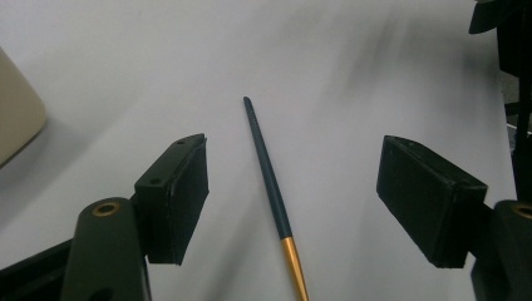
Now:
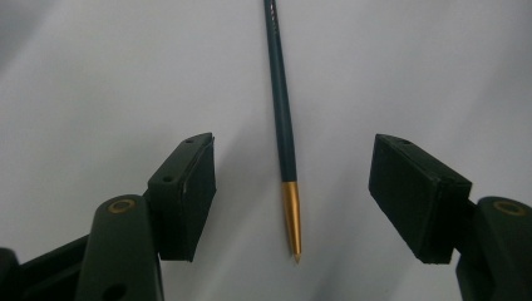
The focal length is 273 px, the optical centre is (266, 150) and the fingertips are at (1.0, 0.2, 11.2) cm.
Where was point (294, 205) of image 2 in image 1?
[294, 261]
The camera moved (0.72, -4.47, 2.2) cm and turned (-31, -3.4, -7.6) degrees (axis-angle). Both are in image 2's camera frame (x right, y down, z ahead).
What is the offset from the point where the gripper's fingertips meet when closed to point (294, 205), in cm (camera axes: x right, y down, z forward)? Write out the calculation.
In image 1: (294, 261)
Lens distortion: small
With the camera's turn undone = (294, 261) rotated by (31, 3.4, 7.6) degrees = (304, 112)
Disparity in y = 112 - 205 = -93 px
Pixels from centre = 112 - 150 = -38 px
Depth = (focal length * move down - pixels from centre * move ahead) / disparity = (273 * (-4.47) - (-38) * 2.2) / (-93) = (-1220.31 - (-83.6)) / (-93) = -1136.71 / (-93) = 12.2 cm
Right of the camera = (x - centre x) * depth / focal length = (294 - 266) * 12.2 / 273 = 1.3 cm
Down from the camera = (y - centre y) * depth / focal length = (205 - 150) * 12.2 / 273 = 2.5 cm
Offset = (right, down, depth) - fingertips = (1.3, 2.5, 12.2) - (1.0, 0.2, 11.2) = (0.3, 2.3, 1.0) cm
Between the fingers? no
